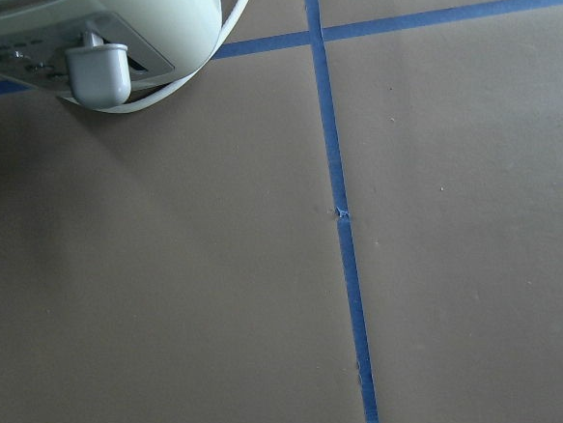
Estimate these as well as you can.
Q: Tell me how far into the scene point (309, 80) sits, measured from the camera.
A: It's roughly 13.1 in from the lens.
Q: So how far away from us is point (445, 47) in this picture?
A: Depth: 12.9 in.
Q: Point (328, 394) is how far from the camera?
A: Close to 13.7 in.
